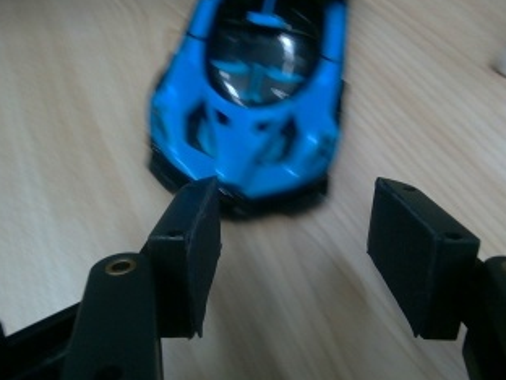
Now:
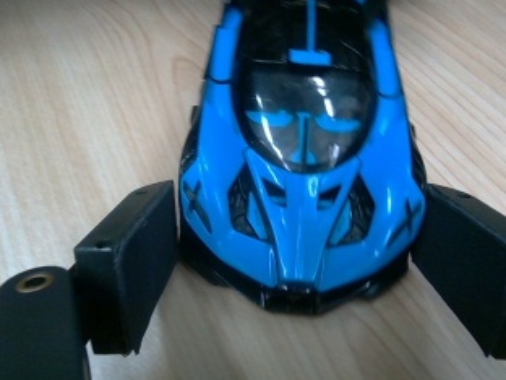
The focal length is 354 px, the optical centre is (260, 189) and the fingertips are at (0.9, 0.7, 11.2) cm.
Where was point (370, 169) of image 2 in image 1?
[303, 111]
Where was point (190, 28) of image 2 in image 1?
[182, 6]
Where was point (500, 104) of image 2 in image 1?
[442, 76]
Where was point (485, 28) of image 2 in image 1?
[439, 15]
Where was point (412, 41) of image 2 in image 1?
[375, 24]
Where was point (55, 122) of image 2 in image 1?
[63, 77]
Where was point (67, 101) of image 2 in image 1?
[73, 60]
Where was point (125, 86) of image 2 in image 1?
[123, 51]
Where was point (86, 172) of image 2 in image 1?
[87, 115]
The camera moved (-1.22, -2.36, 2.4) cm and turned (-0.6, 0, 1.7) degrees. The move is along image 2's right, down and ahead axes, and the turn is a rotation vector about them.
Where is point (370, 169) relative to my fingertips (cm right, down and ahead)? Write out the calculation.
In image 1: (303, 111)
Lens distortion: small
With the camera's turn undone = (303, 111) rotated by (0.6, 0, -1.7) degrees = (301, 106)
Parallax in x = 301 − 370 = -69 px
Pixels from centre = 301 − 260 = 41 px
Depth = (focal length × move right − pixels from centre × move ahead) ÷ parallax = (354 × (-1.22) − 41 × 2.4) ÷ (-69) = (-431.88 − 98.4) ÷ (-69) = -530.28 ÷ (-69) = 7.7 cm
Right of the camera = (x − centre x) × depth ÷ focal length = (370 − 260) × 7.7 ÷ 354 = 2.4 cm
Down from the camera = (y − centre y) × depth ÷ focal length = (169 − 189) × 7.7 ÷ 354 = -0.4 cm
From the fingertips = (right, down, depth) − fingertips = (2.4, -0.4, 7.7) − (0.9, 0.7, 11.2) = (1.5, -1.1, -3.5) cm
Between the fingers? no
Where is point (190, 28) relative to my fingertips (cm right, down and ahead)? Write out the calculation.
In image 1: (182, 6)
Lens distortion: small
With the camera's turn undone = (182, 6) rotated by (0.6, 0, -1.7) degrees = (176, 4)
Parallax in y = 4 − 28 = -24 px
Pixels from centre = 4 − 189 = -185 px
Depth = (focal length × move down − pixels from centre × move ahead) ÷ parallax = (354 × (-2.36) − (-185) × 2.4) ÷ (-24) = (-835.44 − (-444)) ÷ (-24) = -391.44 ÷ (-24) = 16.3 cm
Right of the camera = (x − centre x) × depth ÷ focal length = (190 − 260) × 16.3 ÷ 354 = -3.2 cm
Down from the camera = (y − centre y) × depth ÷ focal length = (28 − 189) × 16.3 ÷ 354 = -7.4 cm
From the fingertips = (right, down, depth) − fingertips = (-3.2, -7.4, 16.3) − (0.9, 0.7, 11.2) = (-4.1, -8.1, 5.1) cm
Between the fingers? no
